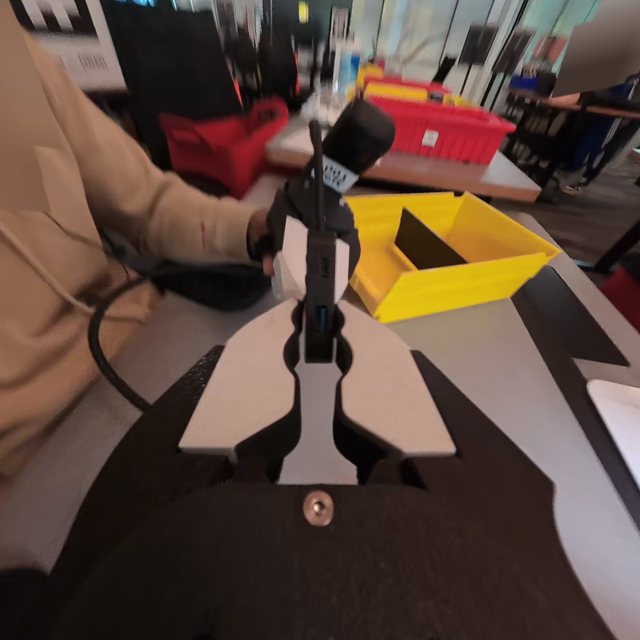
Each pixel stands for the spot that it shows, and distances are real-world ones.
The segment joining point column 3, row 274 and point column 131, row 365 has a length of 13 centimetres.
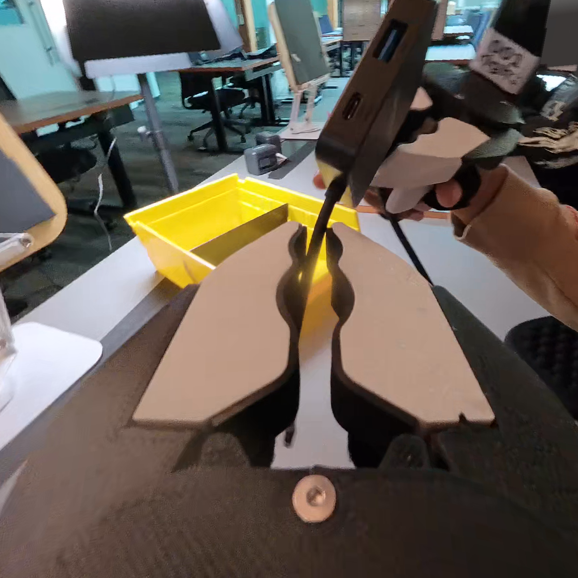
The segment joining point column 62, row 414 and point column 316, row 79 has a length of 123 centimetres.
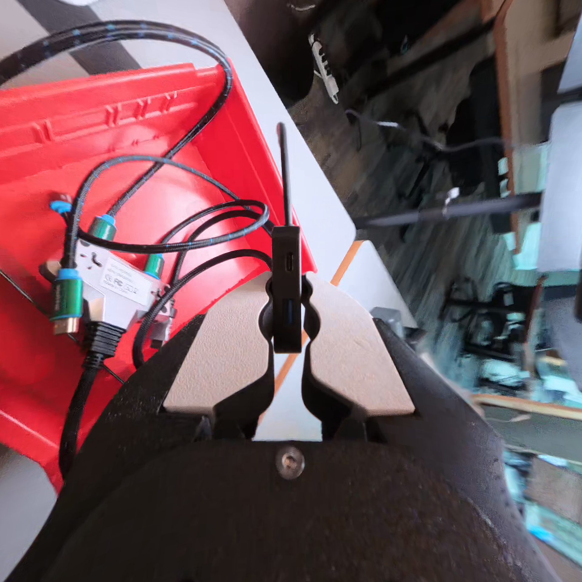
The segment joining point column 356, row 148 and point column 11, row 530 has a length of 187 centimetres.
